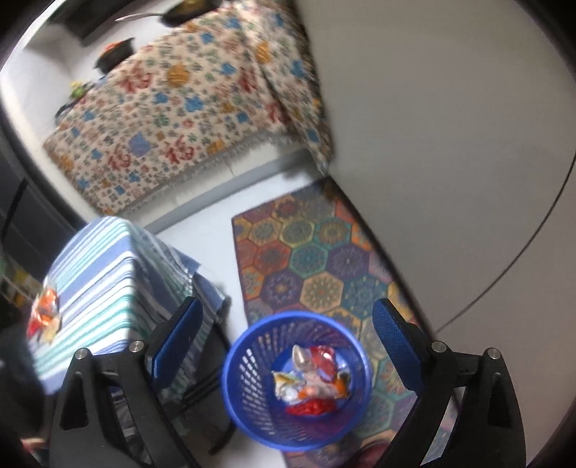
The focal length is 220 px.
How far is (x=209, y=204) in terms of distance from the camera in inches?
40.68

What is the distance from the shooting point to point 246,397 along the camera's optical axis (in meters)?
0.346

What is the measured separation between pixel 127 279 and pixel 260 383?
0.357 meters

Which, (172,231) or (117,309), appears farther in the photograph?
(172,231)

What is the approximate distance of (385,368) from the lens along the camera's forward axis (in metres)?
0.456

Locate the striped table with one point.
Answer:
[104,274]

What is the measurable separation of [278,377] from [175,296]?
30.2cm

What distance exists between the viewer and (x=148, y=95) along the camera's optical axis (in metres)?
0.546

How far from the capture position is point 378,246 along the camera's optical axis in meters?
0.676

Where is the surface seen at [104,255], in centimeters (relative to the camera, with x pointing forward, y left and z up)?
(31.1, 33.6, -3.1)

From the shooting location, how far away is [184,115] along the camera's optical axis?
2.156 feet

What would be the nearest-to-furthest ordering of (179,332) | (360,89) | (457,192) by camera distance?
(179,332) → (457,192) → (360,89)

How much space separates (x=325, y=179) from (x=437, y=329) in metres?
0.744

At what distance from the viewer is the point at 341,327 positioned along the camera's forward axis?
331 millimetres

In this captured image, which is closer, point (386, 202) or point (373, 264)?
point (386, 202)

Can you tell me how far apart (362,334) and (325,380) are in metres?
0.166

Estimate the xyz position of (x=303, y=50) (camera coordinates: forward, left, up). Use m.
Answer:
(0.378, -0.042, 0.439)

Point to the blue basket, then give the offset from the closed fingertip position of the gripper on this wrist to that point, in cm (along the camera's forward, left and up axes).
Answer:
(230,374), offset (20.5, 9.8, -20.8)

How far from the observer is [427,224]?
311 millimetres
